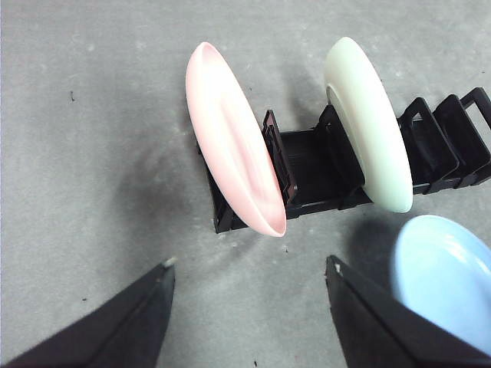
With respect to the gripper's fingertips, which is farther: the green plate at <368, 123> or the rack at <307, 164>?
the rack

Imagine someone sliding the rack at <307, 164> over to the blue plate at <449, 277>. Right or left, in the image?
right

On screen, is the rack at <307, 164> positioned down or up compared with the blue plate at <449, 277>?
up

